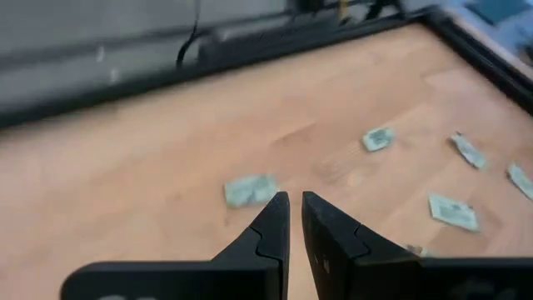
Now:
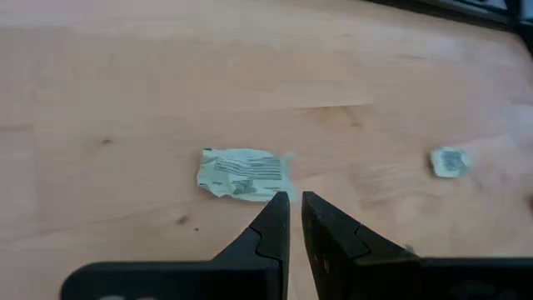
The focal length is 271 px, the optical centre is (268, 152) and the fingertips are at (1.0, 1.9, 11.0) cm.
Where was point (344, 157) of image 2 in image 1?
[305, 162]
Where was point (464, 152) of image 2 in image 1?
[387, 128]
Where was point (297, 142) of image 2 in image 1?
[273, 163]
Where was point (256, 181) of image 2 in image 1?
[257, 192]
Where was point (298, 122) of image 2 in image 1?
[271, 152]
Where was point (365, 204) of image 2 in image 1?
[326, 184]
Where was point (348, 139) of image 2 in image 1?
[305, 150]
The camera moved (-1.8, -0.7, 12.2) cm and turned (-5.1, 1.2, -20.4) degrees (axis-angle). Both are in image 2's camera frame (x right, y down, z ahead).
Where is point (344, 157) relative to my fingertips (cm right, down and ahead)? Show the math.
In image 1: (305, 162)
Lens distortion: small
Corrected for the turn = (305, 162) rotated by (5.1, -1.2, 20.4) degrees = (298, 150)
Disparity in x = 298 - 344 = -46 px
Pixels from centre = 298 - 268 = 30 px
Depth = (focal length * move right - pixels from centre * move ahead) / disparity = (271 * (-1.8) - 30 * 12.2) / (-46) = (-487.8 - 366) / (-46) = -853.8 / (-46) = 18.6 cm
Right of the camera = (x - centre x) * depth / focal length = (344 - 268) * 18.6 / 271 = 5.2 cm
Down from the camera = (y - centre y) * depth / focal length = (157 - 152) * 18.6 / 271 = 0.3 cm
From the fingertips = (right, down, depth) - fingertips = (5.2, 0.3, 18.6) - (1.0, 1.9, 11.0) = (4.2, -1.6, 7.6) cm
Between the fingers? no
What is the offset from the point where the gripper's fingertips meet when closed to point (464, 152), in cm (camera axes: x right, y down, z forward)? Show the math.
In image 1: (387, 128)
Lens distortion: small
Corrected for the turn = (387, 128) rotated by (5.1, -1.2, 20.4) degrees = (386, 146)
Disparity in x = 386 - 464 = -78 px
Pixels from centre = 386 - 268 = 118 px
Depth = (focal length * move right - pixels from centre * move ahead) / disparity = (271 * (-1.8) - 118 * 12.2) / (-78) = (-487.8 - 1439.6) / (-78) = -1927.4 / (-78) = 24.7 cm
Right of the camera: about 18.1 cm
Down from the camera: about 0.0 cm
From the fingertips = (right, down, depth) - fingertips = (18.1, 0.0, 24.7) - (1.0, 1.9, 11.0) = (17.1, -1.9, 13.7) cm
Between the fingers? no
